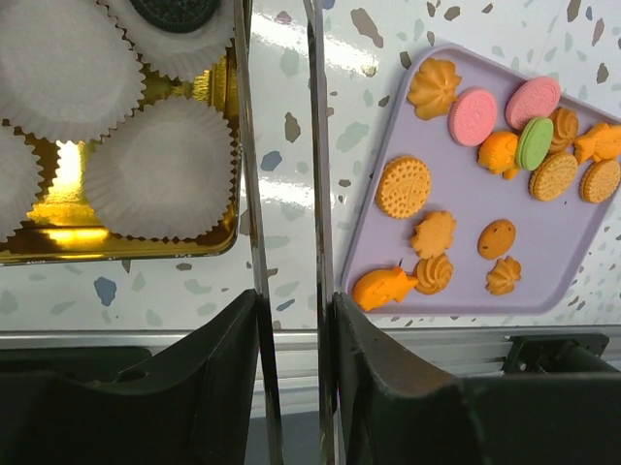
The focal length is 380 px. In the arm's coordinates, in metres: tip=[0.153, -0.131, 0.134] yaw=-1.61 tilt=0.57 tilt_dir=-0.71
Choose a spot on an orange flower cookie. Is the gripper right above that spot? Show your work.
Orange flower cookie: pixel (434, 84)
Where the gripper would land: (235, 206)
Error right in the picture ~ 0.144 m
Error up in the picture ~ 0.076 m
Picture right, in the arm's axes = (cos(yaw), sin(yaw)) = (cos(-1.61), sin(-1.61)) = (-0.039, -0.999)
Picture up, in the arm's axes = (-sin(yaw), cos(yaw)) = (0.999, -0.039)
Move = error right * picture right + error up * picture up = 0.144 * (-0.039, -0.999) + 0.076 * (0.999, -0.039) = (0.070, -0.147) m
New position = tip + move = (0.153, -0.131) + (0.070, -0.147) = (0.223, -0.278) m
Distance to move = sqrt(0.070**2 + (-0.147)**2) = 0.163 m
Lined up (within 0.02 m)? 0.163 >= 0.02, so no
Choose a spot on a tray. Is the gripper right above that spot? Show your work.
Tray: pixel (557, 230)
Where the gripper would land: (235, 206)
Error right in the picture ~ 0.343 m
Error up in the picture ~ -0.069 m
Picture right, in the arm's axes = (cos(yaw), sin(yaw)) = (cos(-1.61), sin(-1.61)) = (-0.039, -0.999)
Picture up, in the arm's axes = (-sin(yaw), cos(yaw)) = (0.999, -0.039)
Move = error right * picture right + error up * picture up = 0.343 * (-0.039, -0.999) + (-0.069) * (0.999, -0.039) = (-0.082, -0.340) m
New position = tip + move = (0.153, -0.131) + (-0.082, -0.340) = (0.071, -0.471) m
Distance to move = sqrt((-0.082)**2 + (-0.340)**2) = 0.350 m
Lined up (within 0.02 m)? 0.350 >= 0.02, so no
